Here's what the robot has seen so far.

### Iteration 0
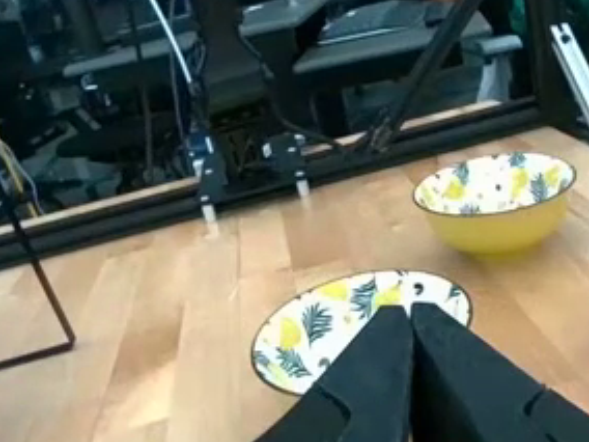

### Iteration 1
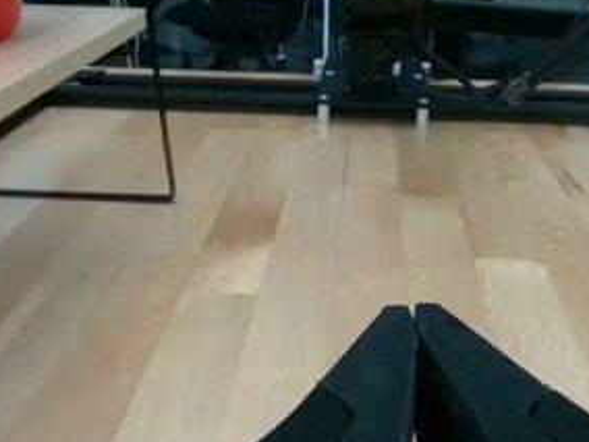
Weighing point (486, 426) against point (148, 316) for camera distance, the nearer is point (486, 426).
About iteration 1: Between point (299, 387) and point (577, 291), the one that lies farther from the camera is point (577, 291).
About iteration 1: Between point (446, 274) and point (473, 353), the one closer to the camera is point (473, 353).
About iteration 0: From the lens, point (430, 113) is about 90.3cm away.
